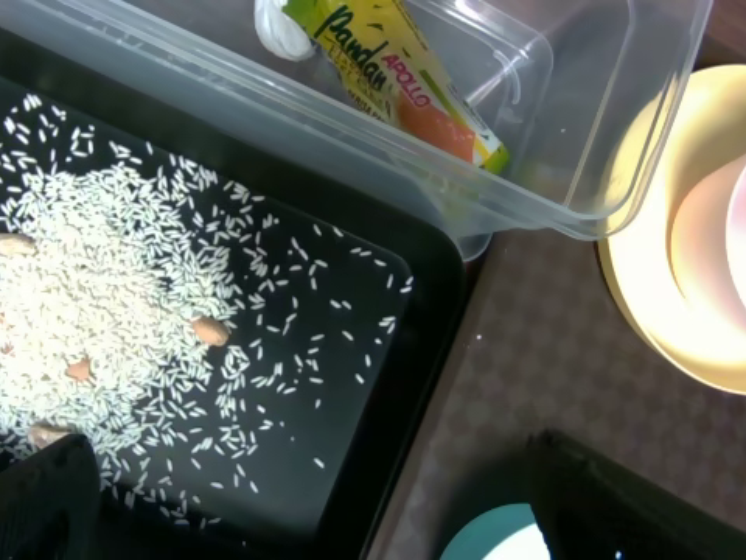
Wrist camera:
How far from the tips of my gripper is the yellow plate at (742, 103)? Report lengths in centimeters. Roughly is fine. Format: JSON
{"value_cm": 35}
